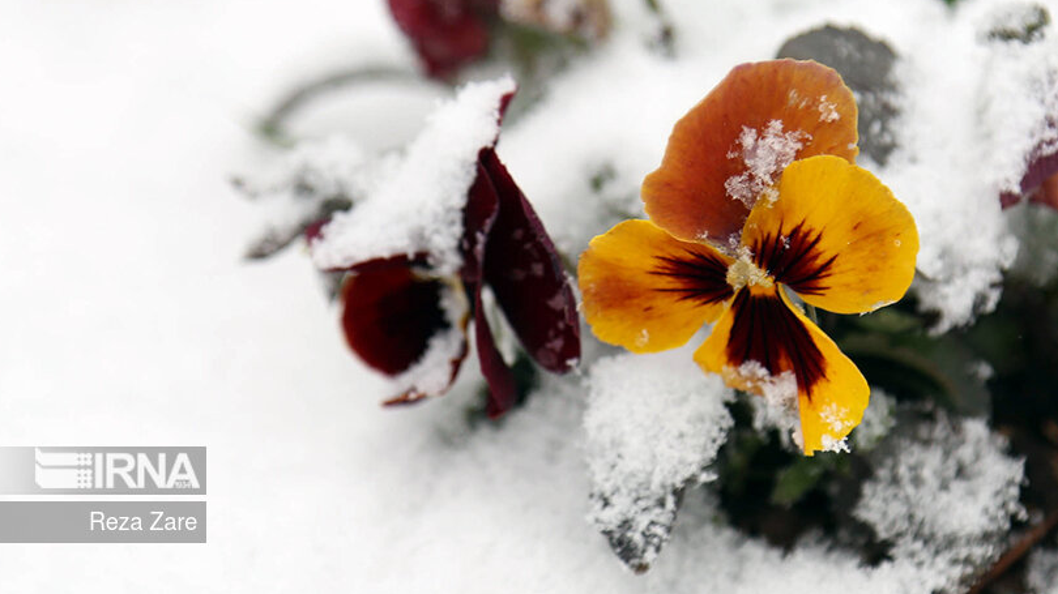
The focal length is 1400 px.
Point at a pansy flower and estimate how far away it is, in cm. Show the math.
Position in the image: (759, 243)
Opposite edges: (742, 390), (785, 59)
Size in pixels = √((785 − 742)² + (390 − 59)²) = 334 px
Physical size ≈ 4.8 cm
Distance from the camera = focal length × physical size / size in pixels = 1400 × 4.8 / 334 = 20.1 cm
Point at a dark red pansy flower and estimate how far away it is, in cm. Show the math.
Position in the image: (447, 304)
Opposite edges: (366, 362), (550, 242)
Size in pixels = √((550 − 366)² + (362 − 242)²) = 220 px
Physical size ≈ 3.5 cm
Distance from the camera = focal length × physical size / size in pixels = 1400 × 3.5 / 220 = 22.3 cm
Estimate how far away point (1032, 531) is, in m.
0.249
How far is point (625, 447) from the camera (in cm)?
21.9
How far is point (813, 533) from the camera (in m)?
0.250
